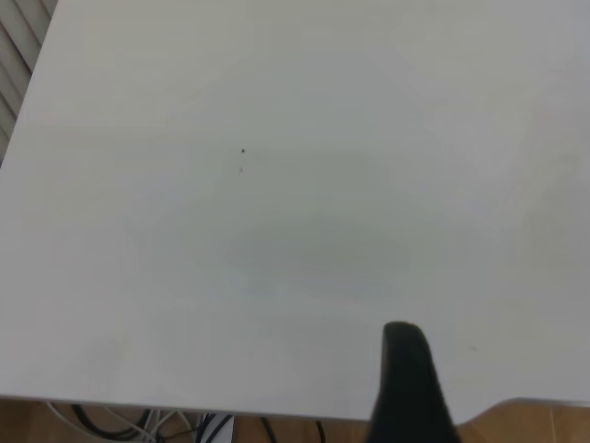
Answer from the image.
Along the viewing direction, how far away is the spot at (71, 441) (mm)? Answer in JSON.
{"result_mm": 1396}
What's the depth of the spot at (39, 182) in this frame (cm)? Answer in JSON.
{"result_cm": 56.6}
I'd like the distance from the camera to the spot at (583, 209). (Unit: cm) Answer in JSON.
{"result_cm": 52.9}
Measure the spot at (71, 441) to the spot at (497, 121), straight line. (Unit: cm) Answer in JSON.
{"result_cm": 124.5}
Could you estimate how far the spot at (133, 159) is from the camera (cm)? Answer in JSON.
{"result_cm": 57.2}
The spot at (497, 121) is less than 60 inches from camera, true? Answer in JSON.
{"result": true}
